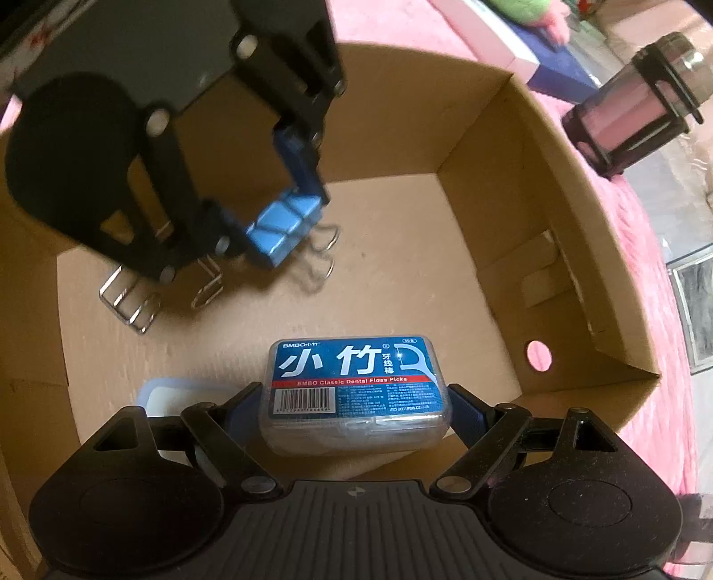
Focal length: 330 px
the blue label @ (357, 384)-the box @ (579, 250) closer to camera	The blue label
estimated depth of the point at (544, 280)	0.176 metres
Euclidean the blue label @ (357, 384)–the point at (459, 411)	0.039 metres
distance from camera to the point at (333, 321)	0.201 metres
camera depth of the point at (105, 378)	0.155 metres
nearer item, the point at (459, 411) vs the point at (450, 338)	The point at (459, 411)
